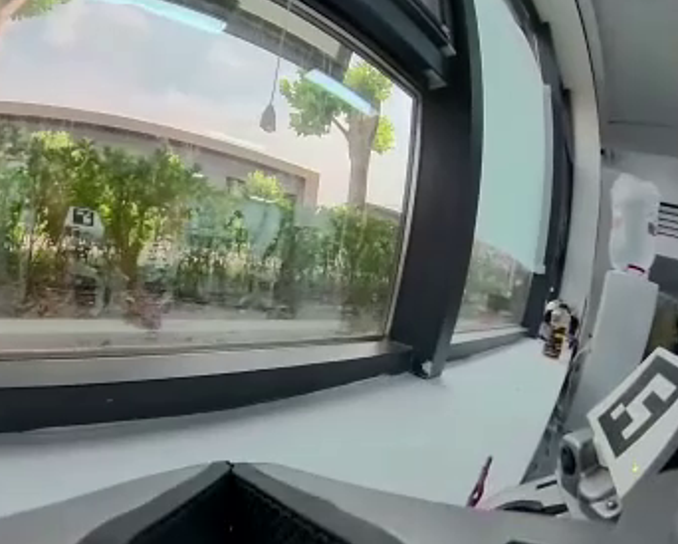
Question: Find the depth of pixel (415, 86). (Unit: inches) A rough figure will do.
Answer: Maybe 26in.

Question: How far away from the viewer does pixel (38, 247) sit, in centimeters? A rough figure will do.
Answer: It's 22cm away.

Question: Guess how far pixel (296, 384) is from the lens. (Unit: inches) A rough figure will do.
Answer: It's roughly 16in from the lens.

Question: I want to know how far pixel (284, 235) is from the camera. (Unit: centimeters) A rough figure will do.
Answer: 48cm, roughly.

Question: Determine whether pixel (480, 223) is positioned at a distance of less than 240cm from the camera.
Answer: yes

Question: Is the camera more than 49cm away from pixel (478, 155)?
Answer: yes

